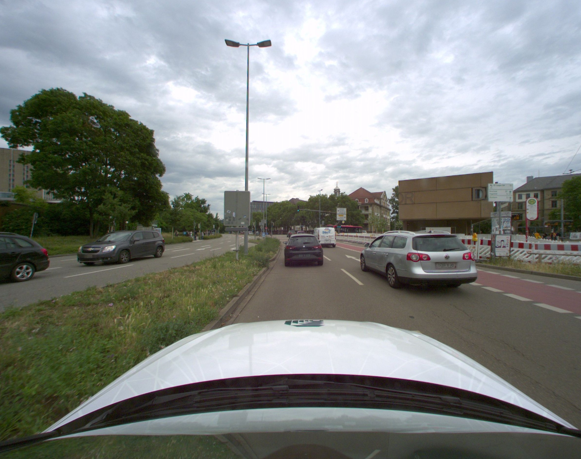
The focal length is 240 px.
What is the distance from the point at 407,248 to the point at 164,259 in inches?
494

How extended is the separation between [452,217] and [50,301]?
99.4 ft

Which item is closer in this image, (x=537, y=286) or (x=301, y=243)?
(x=537, y=286)

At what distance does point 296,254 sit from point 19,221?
134 ft

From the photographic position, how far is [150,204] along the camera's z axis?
117 ft

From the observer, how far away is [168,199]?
3828 centimetres

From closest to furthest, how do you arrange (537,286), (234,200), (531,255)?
1. (537,286)
2. (234,200)
3. (531,255)

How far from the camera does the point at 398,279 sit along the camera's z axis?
5.70 m

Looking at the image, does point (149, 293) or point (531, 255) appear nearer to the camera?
point (149, 293)

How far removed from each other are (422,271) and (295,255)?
17.8 ft

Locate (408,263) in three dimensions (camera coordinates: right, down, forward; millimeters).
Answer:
(2672, 770, 5243)

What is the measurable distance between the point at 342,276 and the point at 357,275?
56cm

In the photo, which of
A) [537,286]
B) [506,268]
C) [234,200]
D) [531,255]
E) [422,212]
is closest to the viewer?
[537,286]

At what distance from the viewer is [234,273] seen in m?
7.78

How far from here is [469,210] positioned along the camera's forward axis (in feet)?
79.7

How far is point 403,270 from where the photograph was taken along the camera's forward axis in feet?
17.7

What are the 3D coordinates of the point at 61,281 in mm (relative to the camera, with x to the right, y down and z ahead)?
(-6764, 1517, 7362)

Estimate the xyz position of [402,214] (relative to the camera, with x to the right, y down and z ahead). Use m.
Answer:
(13.44, -1.71, 27.99)

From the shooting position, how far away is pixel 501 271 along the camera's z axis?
26.2ft

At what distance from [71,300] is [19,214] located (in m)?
40.9

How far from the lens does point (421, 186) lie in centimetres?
2687

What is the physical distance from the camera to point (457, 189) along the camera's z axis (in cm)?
2490
